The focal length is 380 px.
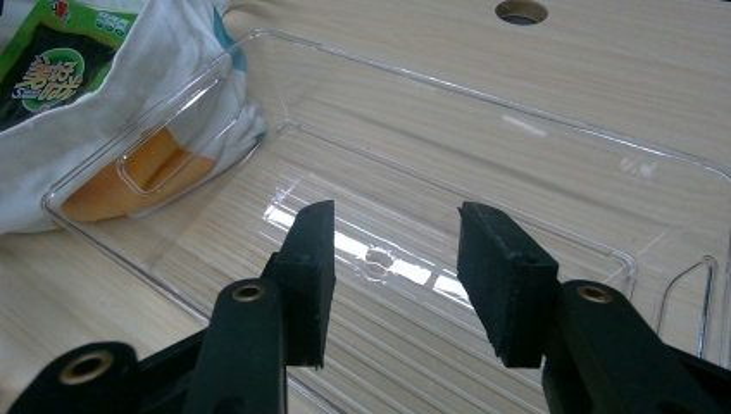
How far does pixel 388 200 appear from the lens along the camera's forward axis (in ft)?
0.816

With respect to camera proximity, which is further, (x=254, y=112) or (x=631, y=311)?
(x=254, y=112)

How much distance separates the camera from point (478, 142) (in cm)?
27.3

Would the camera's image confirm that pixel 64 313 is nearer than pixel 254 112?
Yes

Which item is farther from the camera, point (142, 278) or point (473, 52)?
point (473, 52)

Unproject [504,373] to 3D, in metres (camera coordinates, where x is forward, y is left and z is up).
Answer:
(0.185, -0.069, -0.083)

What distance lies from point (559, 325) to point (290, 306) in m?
0.051

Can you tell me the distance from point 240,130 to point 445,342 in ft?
0.646

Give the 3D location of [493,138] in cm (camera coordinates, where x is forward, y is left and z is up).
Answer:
(27.4, -9.4, 4.9)

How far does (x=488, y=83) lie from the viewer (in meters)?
0.308

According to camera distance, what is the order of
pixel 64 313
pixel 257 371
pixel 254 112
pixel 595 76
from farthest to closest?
pixel 595 76 → pixel 254 112 → pixel 64 313 → pixel 257 371

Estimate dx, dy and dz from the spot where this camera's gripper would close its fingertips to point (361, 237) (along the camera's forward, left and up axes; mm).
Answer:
(122, 11, -13)

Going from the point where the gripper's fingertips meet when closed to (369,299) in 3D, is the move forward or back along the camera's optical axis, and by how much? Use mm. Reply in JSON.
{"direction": "forward", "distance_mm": 99}

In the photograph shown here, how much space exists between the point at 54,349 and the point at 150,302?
54mm

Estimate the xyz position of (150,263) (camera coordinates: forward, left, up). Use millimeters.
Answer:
(234, 134, -35)

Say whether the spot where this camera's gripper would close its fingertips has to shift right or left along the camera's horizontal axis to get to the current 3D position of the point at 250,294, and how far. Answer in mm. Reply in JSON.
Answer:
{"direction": "left", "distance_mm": 30}

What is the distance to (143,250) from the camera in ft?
0.785

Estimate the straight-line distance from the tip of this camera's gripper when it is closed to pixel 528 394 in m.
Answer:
0.127

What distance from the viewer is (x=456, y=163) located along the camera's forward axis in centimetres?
26.3

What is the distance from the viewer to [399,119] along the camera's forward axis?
29.1 cm

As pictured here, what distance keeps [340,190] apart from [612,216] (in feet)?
0.568

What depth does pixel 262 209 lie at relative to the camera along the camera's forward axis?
25.1cm

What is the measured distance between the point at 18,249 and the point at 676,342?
39.3 cm

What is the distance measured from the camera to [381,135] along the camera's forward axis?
284mm

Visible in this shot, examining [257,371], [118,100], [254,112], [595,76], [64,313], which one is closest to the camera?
[257,371]

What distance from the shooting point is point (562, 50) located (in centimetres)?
32.7

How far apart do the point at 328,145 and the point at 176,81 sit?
0.358ft
